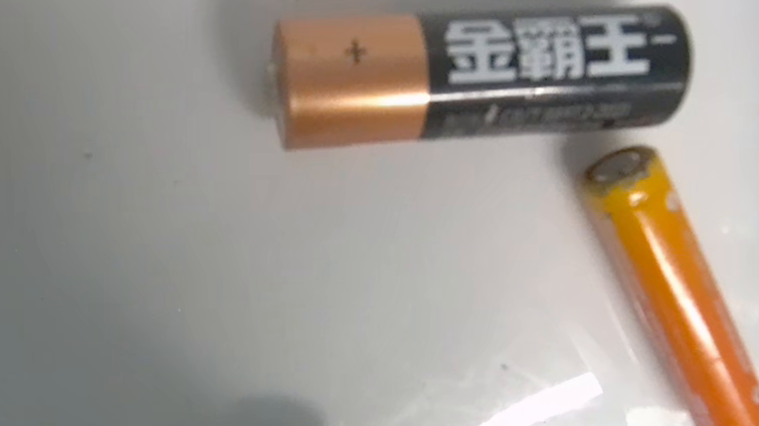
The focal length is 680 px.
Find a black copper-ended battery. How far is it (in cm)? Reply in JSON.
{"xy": [442, 73], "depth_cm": 7.3}
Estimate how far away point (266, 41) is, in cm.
7.8
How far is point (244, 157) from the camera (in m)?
0.081
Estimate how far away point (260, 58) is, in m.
0.078
